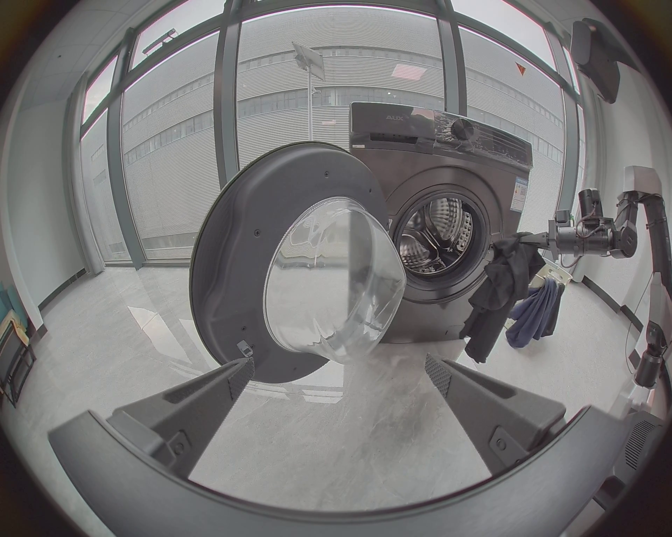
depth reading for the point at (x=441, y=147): 38 centimeters
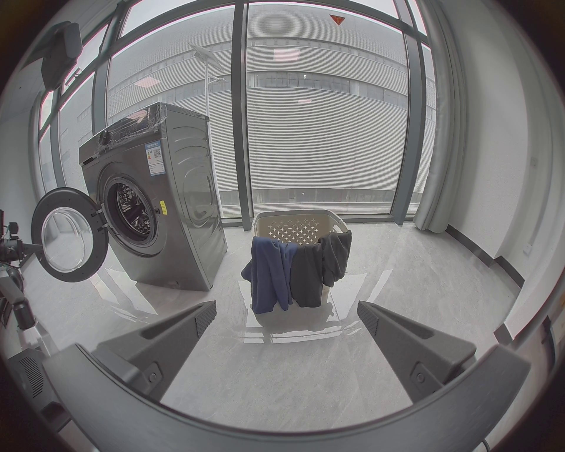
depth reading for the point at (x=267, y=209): 137 centimeters
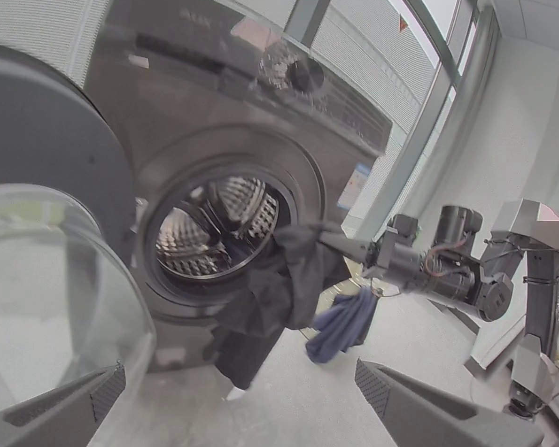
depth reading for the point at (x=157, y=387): 53 centimeters
